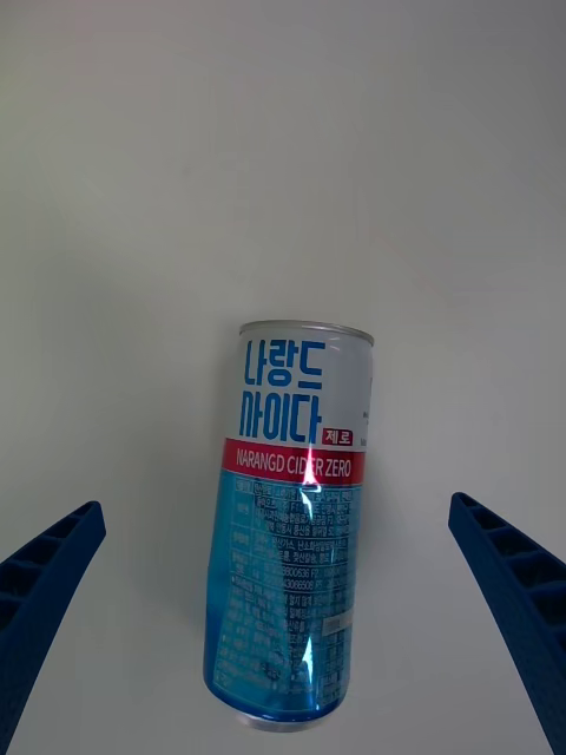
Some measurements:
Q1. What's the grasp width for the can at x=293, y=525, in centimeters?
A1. 5.2

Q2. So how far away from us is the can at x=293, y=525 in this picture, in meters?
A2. 0.149

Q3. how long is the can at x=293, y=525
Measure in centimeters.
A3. 12.9

